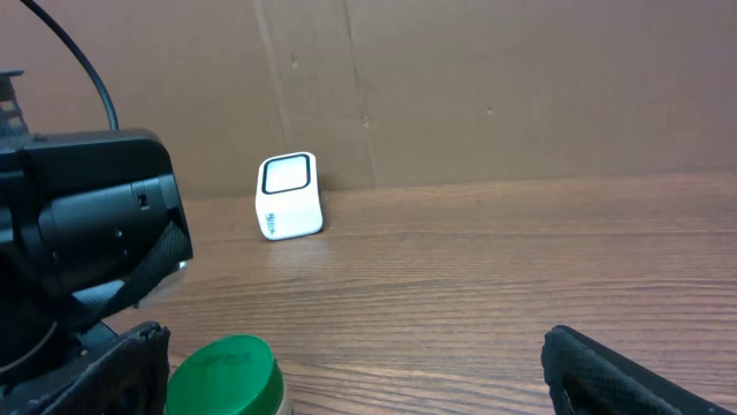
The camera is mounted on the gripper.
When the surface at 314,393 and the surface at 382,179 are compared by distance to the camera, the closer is the surface at 314,393.
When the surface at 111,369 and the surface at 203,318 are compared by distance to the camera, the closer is the surface at 111,369.
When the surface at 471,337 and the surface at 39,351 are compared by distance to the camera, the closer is the surface at 39,351.
